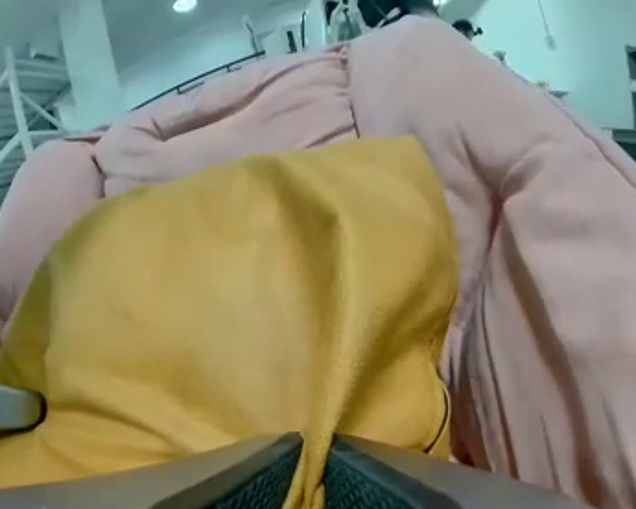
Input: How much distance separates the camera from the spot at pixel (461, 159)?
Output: Somewhere near 0.208 m.
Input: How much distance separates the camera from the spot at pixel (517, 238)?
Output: Somewhere near 0.149 m.
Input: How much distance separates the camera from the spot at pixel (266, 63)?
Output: Somewhere near 0.347 m.
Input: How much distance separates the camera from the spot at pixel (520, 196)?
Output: Somewhere near 0.158 m.
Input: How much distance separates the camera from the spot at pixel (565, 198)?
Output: Somewhere near 0.131 m.
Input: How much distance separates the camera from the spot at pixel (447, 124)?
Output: Somewhere near 0.223 m.
